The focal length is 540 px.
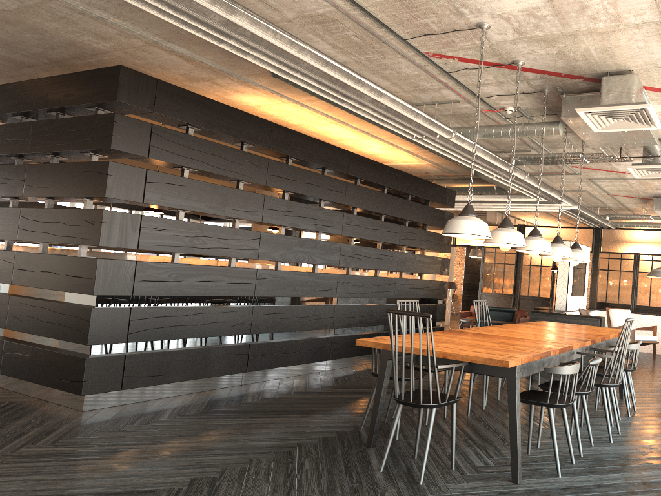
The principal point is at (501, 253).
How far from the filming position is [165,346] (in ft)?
15.6

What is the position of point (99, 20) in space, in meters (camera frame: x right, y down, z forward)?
(-3.23, -1.87, 4.32)

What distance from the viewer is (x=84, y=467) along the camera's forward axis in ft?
10.2

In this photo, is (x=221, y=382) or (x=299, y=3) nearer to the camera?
(x=299, y=3)

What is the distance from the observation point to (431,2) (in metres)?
3.63

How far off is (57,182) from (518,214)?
35.5 feet

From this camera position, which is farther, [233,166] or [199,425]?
[233,166]

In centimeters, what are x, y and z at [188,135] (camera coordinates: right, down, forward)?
(-280, -106, 480)

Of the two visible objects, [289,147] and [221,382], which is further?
[289,147]

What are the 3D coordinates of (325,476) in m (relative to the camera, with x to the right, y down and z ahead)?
(-1.06, 1.35, 3.25)

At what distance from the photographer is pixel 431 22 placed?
3916 millimetres

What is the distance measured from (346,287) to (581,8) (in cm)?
457

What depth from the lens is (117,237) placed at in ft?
14.1

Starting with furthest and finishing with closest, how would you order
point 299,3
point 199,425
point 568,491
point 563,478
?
point 199,425, point 299,3, point 563,478, point 568,491

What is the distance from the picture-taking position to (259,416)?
4.44 meters

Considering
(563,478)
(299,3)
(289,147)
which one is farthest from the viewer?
(289,147)

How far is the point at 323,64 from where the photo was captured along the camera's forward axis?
3.87 meters

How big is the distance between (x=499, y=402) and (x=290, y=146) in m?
3.57

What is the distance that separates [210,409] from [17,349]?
173 centimetres

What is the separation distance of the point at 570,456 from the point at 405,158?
593cm

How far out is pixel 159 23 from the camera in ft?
14.1

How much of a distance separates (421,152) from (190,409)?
476 centimetres

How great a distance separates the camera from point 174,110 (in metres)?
4.68
